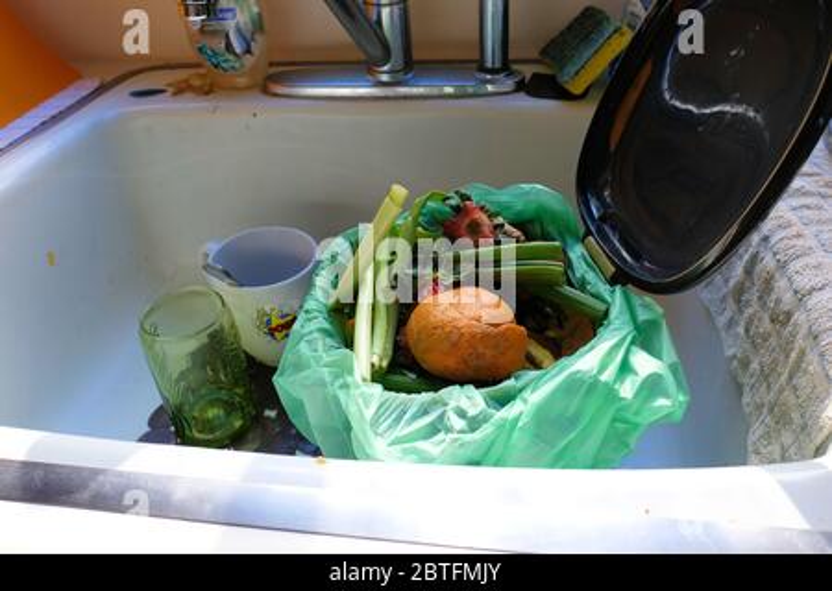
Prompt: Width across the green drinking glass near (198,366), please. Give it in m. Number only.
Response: 0.08

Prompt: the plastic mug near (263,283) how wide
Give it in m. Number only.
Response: 0.09

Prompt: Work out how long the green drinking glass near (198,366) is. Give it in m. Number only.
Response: 0.13

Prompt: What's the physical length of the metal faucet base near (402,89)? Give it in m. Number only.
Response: 0.24

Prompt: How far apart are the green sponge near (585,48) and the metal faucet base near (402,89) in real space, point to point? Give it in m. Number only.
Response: 0.17

